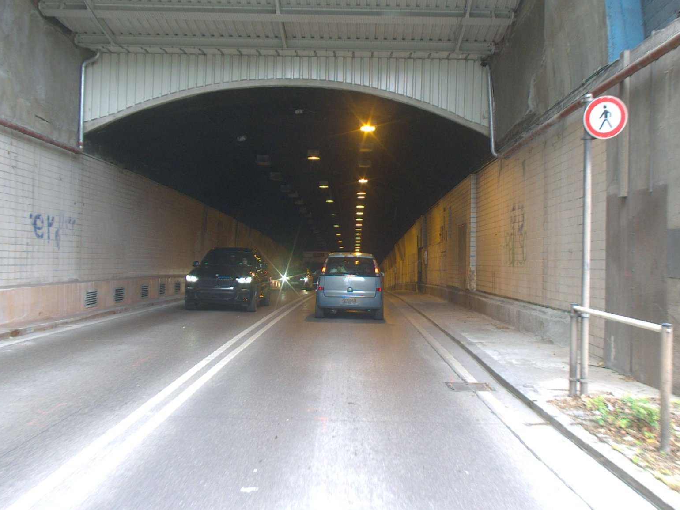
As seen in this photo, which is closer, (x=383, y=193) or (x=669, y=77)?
(x=669, y=77)

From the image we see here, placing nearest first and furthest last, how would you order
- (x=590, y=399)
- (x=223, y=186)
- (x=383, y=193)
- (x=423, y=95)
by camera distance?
(x=590, y=399)
(x=423, y=95)
(x=223, y=186)
(x=383, y=193)

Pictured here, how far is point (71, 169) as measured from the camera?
54.3 ft

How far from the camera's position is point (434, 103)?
1673 centimetres

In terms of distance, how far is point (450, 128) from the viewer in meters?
17.8

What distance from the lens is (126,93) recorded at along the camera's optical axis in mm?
16896

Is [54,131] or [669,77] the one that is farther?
[54,131]

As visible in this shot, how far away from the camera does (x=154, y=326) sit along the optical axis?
14.7 m

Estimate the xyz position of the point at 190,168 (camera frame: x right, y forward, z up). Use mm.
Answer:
(-5280, 25349, 2903)

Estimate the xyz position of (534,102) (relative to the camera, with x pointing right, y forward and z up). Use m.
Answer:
(3.70, 13.46, 2.76)

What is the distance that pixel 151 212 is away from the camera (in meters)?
23.0

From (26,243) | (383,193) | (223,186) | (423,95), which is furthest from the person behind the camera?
(383,193)

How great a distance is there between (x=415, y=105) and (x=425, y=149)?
5.38 meters

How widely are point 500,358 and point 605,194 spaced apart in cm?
261

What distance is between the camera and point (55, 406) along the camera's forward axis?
6948mm

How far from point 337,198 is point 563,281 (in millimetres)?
31190

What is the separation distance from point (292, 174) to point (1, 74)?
2026 cm

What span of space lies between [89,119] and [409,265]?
1117 inches

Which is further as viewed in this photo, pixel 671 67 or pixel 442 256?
pixel 442 256

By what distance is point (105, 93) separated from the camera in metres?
16.9

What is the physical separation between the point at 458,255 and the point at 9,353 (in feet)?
50.1

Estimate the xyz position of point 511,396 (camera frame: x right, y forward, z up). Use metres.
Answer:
(1.91, 7.87, -1.49)

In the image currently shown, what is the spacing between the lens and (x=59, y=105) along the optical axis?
1575cm
